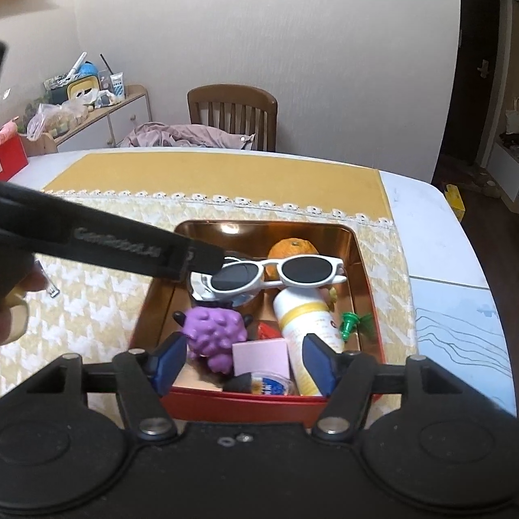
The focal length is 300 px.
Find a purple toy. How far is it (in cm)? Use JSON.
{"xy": [212, 331], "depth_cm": 22.4}
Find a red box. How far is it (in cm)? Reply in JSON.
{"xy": [5, 160], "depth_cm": 61.0}
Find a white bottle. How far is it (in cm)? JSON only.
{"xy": [302, 313], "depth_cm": 23.4}
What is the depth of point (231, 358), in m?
0.231
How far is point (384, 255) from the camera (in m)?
0.349
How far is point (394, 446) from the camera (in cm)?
4.6
